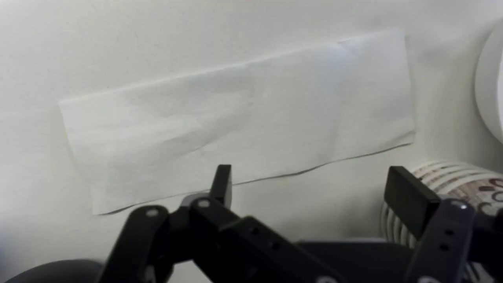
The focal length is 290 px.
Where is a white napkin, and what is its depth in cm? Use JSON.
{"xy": [276, 115], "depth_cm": 20.3}
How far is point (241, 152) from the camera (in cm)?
20.7
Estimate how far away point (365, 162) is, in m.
0.21
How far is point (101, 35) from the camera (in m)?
0.19
